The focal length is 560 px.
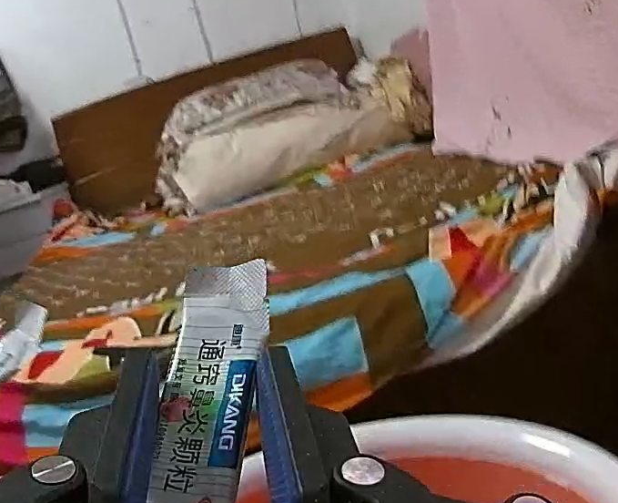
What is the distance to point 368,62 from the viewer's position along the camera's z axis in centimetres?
225.7

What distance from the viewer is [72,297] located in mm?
1198

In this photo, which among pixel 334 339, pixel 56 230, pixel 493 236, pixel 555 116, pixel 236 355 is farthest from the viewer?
pixel 56 230

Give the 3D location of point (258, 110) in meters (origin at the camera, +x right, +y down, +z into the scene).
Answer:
(-0.176, -0.504, 1.968)

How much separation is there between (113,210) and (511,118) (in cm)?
168.0

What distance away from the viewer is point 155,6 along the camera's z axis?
232.7 centimetres

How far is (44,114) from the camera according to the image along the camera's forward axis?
7.660 ft

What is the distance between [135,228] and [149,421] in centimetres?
188.1

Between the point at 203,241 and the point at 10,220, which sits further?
the point at 10,220

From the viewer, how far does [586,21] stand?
981mm

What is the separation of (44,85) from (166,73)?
0.584 m

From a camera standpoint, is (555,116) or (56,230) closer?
(555,116)

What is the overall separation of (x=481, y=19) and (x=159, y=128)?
1482 mm

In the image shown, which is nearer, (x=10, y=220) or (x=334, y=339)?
(x=334, y=339)

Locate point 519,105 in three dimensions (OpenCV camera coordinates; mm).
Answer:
(537, -349, 1302)

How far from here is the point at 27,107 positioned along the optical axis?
7.588 ft

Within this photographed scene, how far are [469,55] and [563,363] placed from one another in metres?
1.089

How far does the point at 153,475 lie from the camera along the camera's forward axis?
10.3cm

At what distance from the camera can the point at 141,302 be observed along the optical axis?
1.027 m

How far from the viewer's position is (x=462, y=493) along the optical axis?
0.935 ft

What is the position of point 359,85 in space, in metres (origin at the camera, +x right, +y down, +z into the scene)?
(0.206, -0.630, 2.090)

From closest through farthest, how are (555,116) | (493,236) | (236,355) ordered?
(236,355)
(493,236)
(555,116)

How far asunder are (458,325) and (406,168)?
3.299 ft
